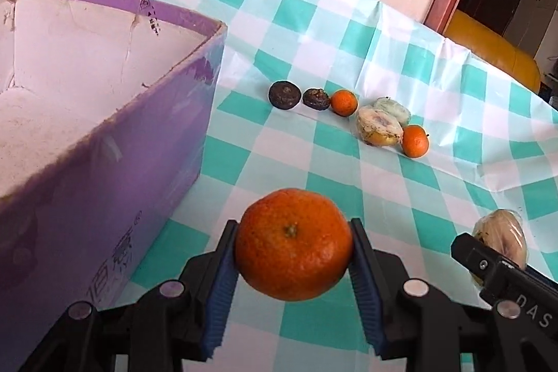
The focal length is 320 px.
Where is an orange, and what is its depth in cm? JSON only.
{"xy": [292, 245], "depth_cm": 9.5}
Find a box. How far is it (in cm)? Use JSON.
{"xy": [48, 112], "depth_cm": 22.9}
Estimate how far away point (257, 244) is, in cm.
9.6
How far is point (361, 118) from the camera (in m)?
0.386
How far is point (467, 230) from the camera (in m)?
0.307
